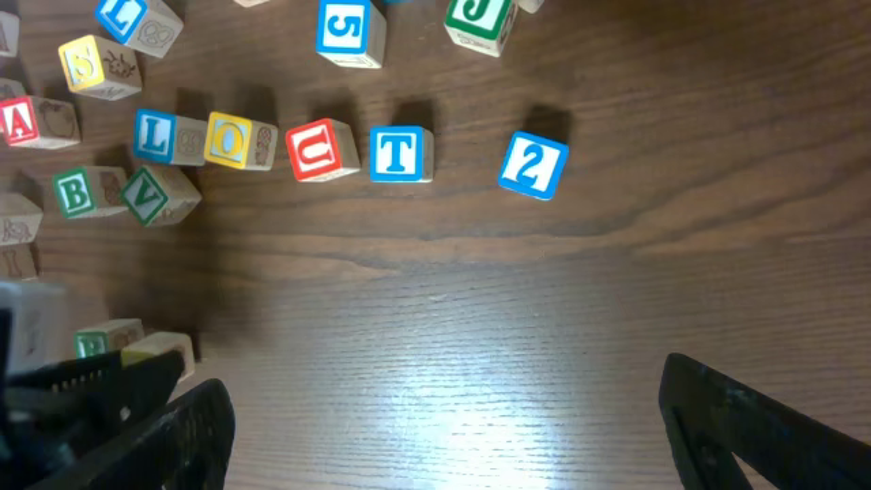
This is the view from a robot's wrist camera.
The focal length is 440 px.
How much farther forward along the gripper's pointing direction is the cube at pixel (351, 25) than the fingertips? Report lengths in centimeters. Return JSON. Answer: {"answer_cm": 19.7}
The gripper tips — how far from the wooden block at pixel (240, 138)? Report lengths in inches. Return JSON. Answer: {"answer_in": 8.9}
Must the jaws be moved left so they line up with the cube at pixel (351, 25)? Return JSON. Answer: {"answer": true}
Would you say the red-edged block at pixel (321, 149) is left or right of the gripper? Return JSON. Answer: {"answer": "left"}
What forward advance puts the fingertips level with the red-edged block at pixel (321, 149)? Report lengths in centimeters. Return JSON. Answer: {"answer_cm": 18.1}
